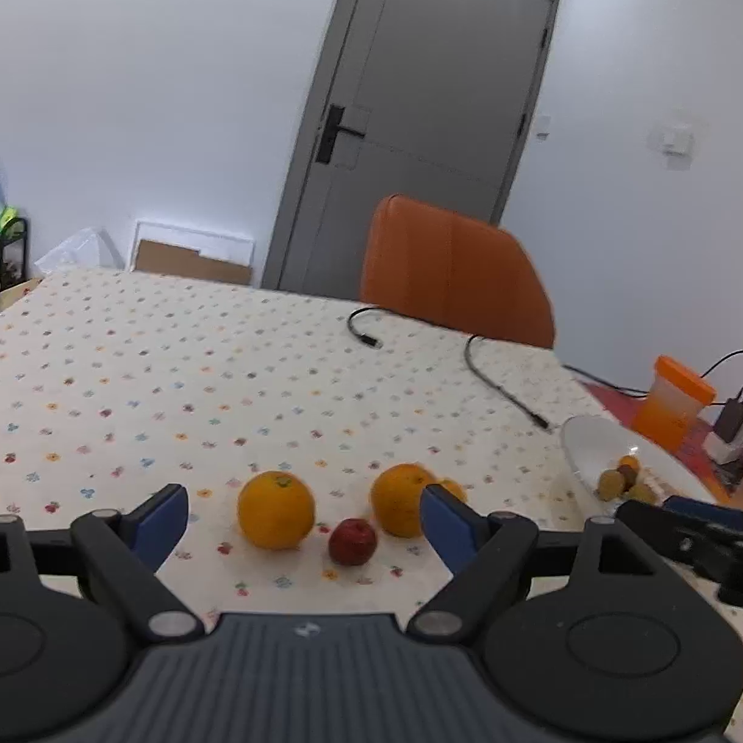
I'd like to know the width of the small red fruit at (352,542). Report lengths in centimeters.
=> 2.5 centimeters
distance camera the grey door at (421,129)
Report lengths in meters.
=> 1.531 meters
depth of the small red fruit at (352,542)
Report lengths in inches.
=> 8.5 inches
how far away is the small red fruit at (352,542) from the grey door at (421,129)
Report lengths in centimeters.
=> 174.6 centimeters
